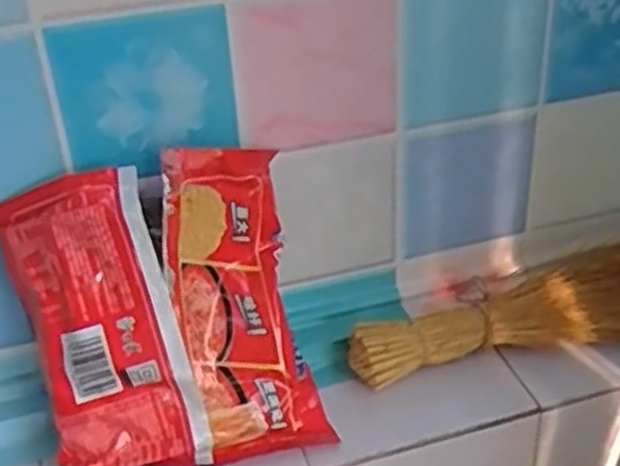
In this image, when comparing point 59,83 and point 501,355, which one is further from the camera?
point 501,355

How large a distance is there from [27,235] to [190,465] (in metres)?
0.161

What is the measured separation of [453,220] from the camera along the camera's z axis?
567 mm

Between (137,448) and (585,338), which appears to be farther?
(585,338)

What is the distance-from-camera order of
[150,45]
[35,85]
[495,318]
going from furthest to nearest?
[495,318] → [35,85] → [150,45]

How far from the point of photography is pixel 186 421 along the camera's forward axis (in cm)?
46.3

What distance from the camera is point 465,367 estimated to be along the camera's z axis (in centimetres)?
54.0

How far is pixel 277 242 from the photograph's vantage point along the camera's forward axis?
0.496 meters

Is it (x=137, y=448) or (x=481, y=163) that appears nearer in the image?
(x=137, y=448)

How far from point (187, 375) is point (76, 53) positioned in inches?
7.25

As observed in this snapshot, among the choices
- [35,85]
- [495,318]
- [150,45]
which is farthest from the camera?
[495,318]

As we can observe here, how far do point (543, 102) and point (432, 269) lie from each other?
5.44 inches

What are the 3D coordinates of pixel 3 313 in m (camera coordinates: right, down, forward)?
(-0.188, 0.049, 0.506)

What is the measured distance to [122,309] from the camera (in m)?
0.453

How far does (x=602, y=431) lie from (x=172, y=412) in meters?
0.283

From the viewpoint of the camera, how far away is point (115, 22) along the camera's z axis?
1.399 feet

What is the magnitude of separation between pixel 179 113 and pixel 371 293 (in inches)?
7.64

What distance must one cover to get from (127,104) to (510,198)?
0.898ft

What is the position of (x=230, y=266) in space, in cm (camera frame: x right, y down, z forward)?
(-4.7, 2.0, 48.5)

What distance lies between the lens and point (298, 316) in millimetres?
563

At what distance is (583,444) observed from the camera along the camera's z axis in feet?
1.789

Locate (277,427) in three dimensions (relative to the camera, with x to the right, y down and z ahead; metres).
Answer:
(-0.019, 0.114, 0.484)

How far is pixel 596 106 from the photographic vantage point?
551mm
